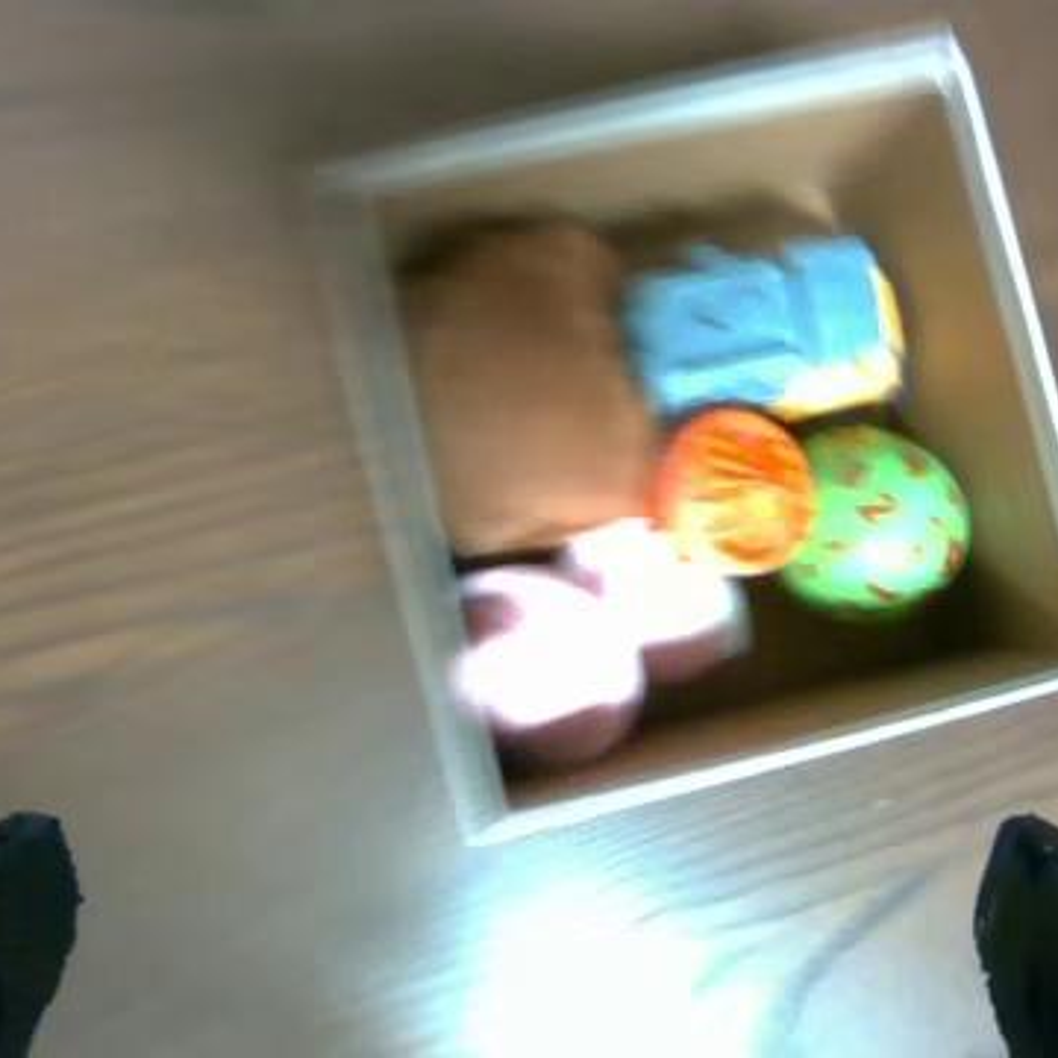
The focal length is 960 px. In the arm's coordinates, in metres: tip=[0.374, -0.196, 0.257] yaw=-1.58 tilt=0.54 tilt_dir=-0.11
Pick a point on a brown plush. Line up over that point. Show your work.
Brown plush: at (539, 421)
Spot straight below the gripper: (463, 697)
Error right in the image ≈ 0.021 m
Error up in the image ≈ 0.082 m
Image right, in the arm's axes = (cos(yaw), sin(yaw)) = (cos(-1.58), sin(-1.58)) = (-0.009, -1.000)
Image up, in the arm's axes = (-sin(yaw), cos(yaw)) = (1.000, -0.009)
Move = error right × image right + error up × image up = 0.021 × (-0.009, -1.000) + 0.082 × (1.000, -0.009) = (0.082, -0.022) m
New position = tip + move = (0.374, -0.196) + (0.082, -0.022) = (0.456, -0.218) m
Distance to move = √(0.082² + (-0.022)²) = 0.085 m
Lined up before the move (within 0.02 m)? 0.085 ≥ 0.02, so no
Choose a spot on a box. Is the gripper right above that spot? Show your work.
Box: at (839, 127)
Spot straight below the gripper: (463, 697)
Error right in the image ≈ 0.120 m
Error up in the image ≈ 0.184 m
Image right, in the arm's axes = (cos(yaw), sin(yaw)) = (cos(-1.58), sin(-1.58)) = (-0.009, -1.000)
Image up, in the arm's axes = (-sin(yaw), cos(yaw)) = (1.000, -0.009)
Move = error right × image right + error up × image up = 0.120 × (-0.009, -1.000) + 0.184 × (1.000, -0.009) = (0.183, -0.122) m
New position = tip + move = (0.374, -0.196) + (0.183, -0.122) = (0.557, -0.318) m
Distance to move = √(0.183² + (-0.122)²) = 0.220 m
Lined up (within 0.02 m)? 0.220 ≥ 0.02, so no
